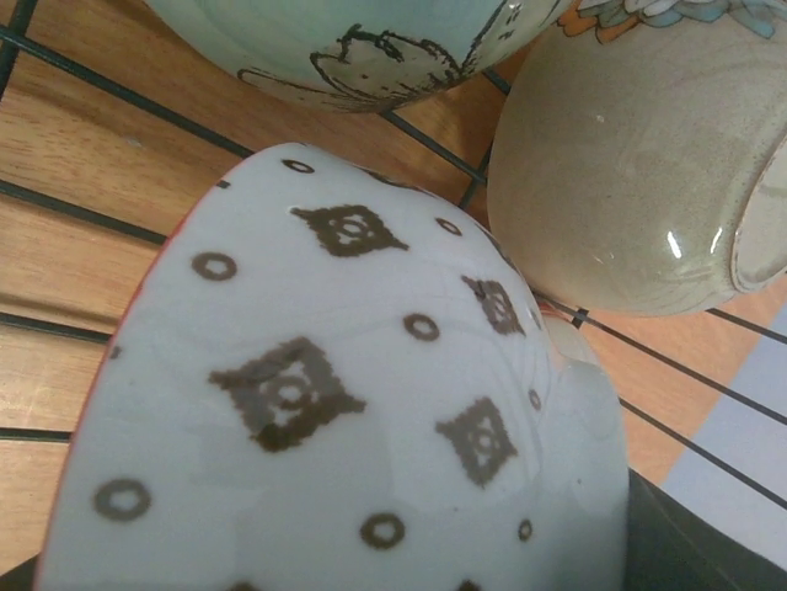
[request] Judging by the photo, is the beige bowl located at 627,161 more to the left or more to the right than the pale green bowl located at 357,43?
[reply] Right.
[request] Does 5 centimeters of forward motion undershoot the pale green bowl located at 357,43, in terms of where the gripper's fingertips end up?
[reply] No.
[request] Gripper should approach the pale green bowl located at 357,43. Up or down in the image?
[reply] Up.
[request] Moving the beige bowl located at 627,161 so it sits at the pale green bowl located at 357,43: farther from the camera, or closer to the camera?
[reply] Closer.
